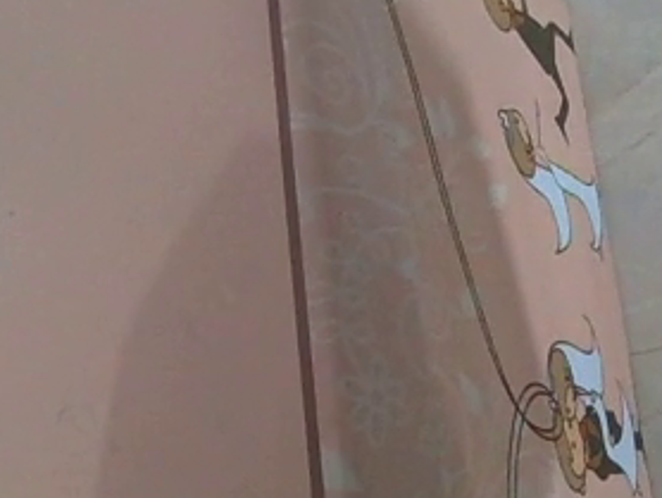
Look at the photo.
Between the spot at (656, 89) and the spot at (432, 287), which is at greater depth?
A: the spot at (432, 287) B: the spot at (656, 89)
B
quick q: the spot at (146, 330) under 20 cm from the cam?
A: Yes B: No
A
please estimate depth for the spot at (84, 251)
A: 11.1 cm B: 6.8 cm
A
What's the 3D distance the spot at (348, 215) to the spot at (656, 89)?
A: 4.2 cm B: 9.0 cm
B
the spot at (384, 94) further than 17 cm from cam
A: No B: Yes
A
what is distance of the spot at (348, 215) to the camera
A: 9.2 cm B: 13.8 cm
A
